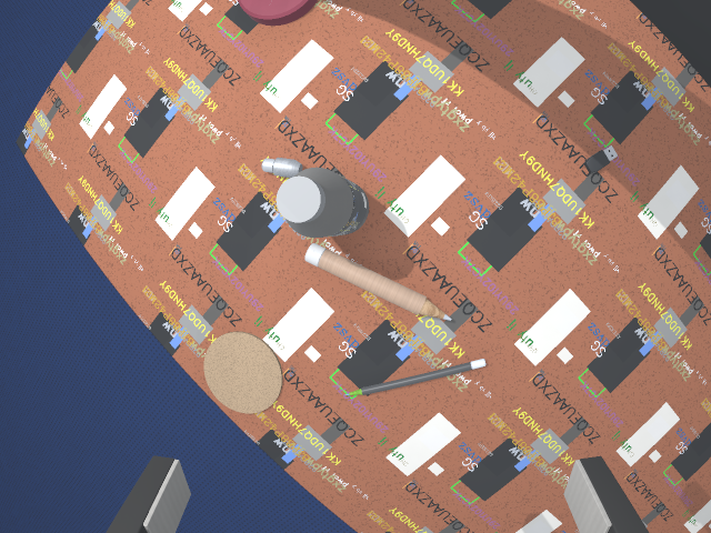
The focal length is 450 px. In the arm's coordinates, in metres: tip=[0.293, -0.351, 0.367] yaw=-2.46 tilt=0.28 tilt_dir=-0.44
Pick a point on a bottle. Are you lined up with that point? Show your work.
Bottle: at (322, 203)
Going straight down, the gripper lands at: (417, 301)
Offset right in the picture ≈ -0.058 m
Offset up in the picture ≈ 0.082 m
Picture right, in the arm's axes = (cos(yaw), sin(yaw)) = (cos(-2.46), sin(-2.46)) = (-0.777, -0.630)
Picture up, in the arm's axes = (-sin(yaw), cos(yaw)) = (0.630, -0.777)
Move = offset right × picture right + offset up × picture up = -0.058 × (-0.777, -0.630) + 0.082 × (0.630, -0.777) = (0.097, -0.027) m
Target = tip + move = (0.293, -0.351) + (0.097, -0.027) = (0.390, -0.378) m
Length of the move = √(0.097² + (-0.027)²) = 0.101 m
Lined up (within 0.02 m)? 0.101 ≥ 0.02, so no
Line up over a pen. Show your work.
Pen: at (419, 378)
Going straight down, the gripper lands at: (417, 301)
Offset right in the picture ≈ 0.004 m
Offset up in the picture ≈ -0.076 m
Picture right, in the arm's axes = (cos(yaw), sin(yaw)) = (cos(-2.46), sin(-2.46)) = (-0.777, -0.630)
Picture up, in the arm's axes = (-sin(yaw), cos(yaw)) = (0.630, -0.777)
Move = offset right × picture right + offset up × picture up = 0.004 × (-0.777, -0.630) + (-0.076) × (0.630, -0.777) = (-0.051, 0.057) m
Target = tip + move = (0.293, -0.351) + (-0.051, 0.057) = (0.242, -0.294) m
Length of the move = √((-0.051)² + 0.057²) = 0.076 m
Lined up before the move (within 0.02 m)? 0.076 ≥ 0.02, so no
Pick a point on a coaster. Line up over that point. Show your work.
Coaster: at (243, 372)
Going straight down, the gripper lands at: (417, 301)
Offset right in the picture ≈ -0.178 m
Offset up in the picture ≈ -0.083 m
Picture right, in the arm's axes = (cos(yaw), sin(yaw)) = (cos(-2.46), sin(-2.46)) = (-0.777, -0.630)
Picture up, in the arm's axes = (-sin(yaw), cos(yaw)) = (0.630, -0.777)
Move = offset right × picture right + offset up × picture up = -0.178 × (-0.777, -0.630) + (-0.083) × (0.630, -0.777) = (0.086, 0.177) m
Target = tip + move = (0.293, -0.351) + (0.086, 0.177) = (0.379, -0.174) m
Length of the move = √(0.086² + 0.177²) = 0.197 m
Lined up before the move (within 0.02 m)? 0.197 ≥ 0.02, so no
